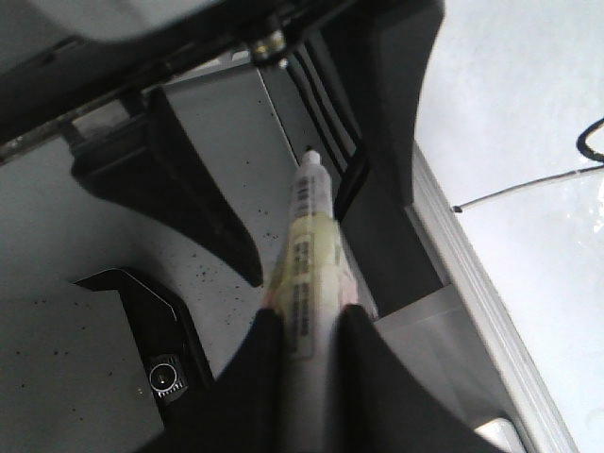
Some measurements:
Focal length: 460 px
- What is the depth value of the spot at (74, 294)?
- ~0.729 m
- Please report the distance between the lens and the spot at (527, 100).
- ~0.245 m
- At what distance from the camera does the spot at (283, 412) appear?
- ~0.089 m
- Let me know the depth of the spot at (434, 285).
- ~0.410 m
